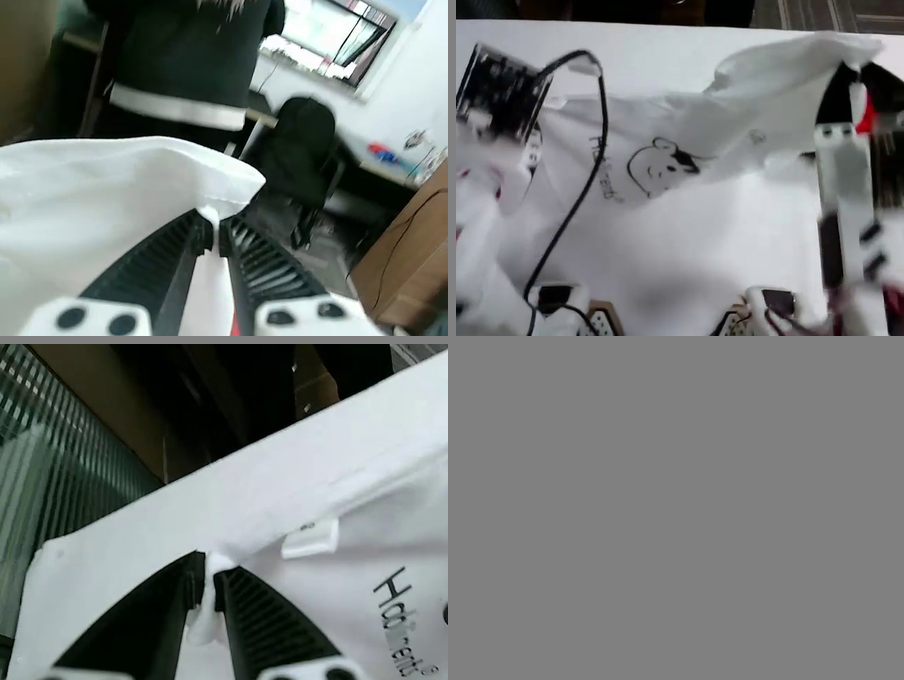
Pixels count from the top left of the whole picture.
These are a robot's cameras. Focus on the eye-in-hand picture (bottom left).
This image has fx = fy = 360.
Measured from the camera, pixel (125, 542) is 60.6cm away.
Pixel (120, 519) and pixel (356, 466) are 40.8cm apart.
The Euclidean distance from pixel (134, 576) to pixel (287, 675) measures 50.5cm.
From the viewpoint, pixel (3, 490) is farther than pixel (356, 466) by approximately 36.6cm.
From the viewpoint of this photo, pixel (134, 576) is 55.3cm away.
Measured from the camera, pixel (120, 519) is 64.8cm away.
